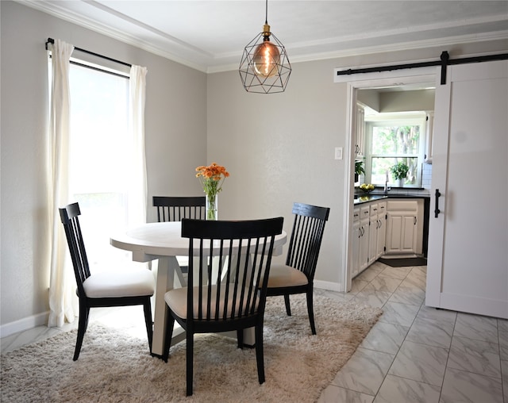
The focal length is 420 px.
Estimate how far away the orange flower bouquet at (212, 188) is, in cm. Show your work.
Endpoints: (201, 166), (215, 219)
Real span ≈ 38.6 cm
Span in the image = √((215 - 201)² + (219 - 166)²) = 55 px
Distance from the camera = focal length · real span / span in the image = 420 · 38.6 / 55 = 294.8 cm
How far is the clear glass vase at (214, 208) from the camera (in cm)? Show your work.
Endpoints: (216, 194), (216, 219)
Real span ≈ 18.1 cm
Span in the image = 219 - 194 = 25 px
Distance from the camera = focal length · real span / span in the image = 420 · 18.1 / 25 = 304.1 cm
